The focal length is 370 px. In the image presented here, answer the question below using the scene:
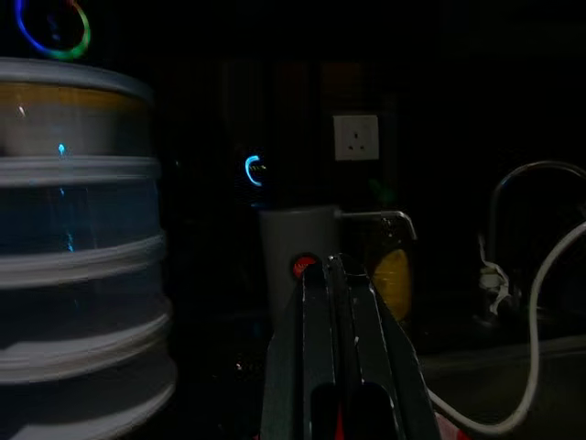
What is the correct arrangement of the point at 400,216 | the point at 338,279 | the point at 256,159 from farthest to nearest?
the point at 256,159
the point at 400,216
the point at 338,279

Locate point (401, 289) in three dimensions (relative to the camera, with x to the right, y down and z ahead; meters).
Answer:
(0.177, 0.123, 0.634)

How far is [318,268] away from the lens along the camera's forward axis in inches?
3.91

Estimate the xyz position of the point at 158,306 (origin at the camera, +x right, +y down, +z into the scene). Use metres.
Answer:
(-0.179, 0.116, 0.484)

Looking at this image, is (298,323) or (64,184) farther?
(64,184)

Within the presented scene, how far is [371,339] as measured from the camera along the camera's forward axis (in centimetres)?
7.1

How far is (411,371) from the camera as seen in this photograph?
67mm

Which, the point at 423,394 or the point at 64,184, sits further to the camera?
the point at 64,184

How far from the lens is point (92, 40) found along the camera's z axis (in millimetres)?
468

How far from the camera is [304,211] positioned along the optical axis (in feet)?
1.697

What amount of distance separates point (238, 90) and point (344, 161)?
0.714 feet

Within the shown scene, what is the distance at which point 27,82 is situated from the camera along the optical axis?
0.387m

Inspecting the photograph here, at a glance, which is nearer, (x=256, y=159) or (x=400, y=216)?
(x=400, y=216)

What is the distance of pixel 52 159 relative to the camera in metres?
0.384

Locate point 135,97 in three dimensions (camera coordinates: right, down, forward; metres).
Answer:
(-0.200, -0.148, 0.464)

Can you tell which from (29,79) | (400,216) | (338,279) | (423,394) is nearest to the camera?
(423,394)

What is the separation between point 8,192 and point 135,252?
0.457 ft

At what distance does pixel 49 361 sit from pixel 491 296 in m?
0.658

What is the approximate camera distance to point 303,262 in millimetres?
517

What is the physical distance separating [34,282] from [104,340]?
95 mm

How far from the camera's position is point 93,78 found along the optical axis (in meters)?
0.414

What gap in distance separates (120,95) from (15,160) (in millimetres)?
135
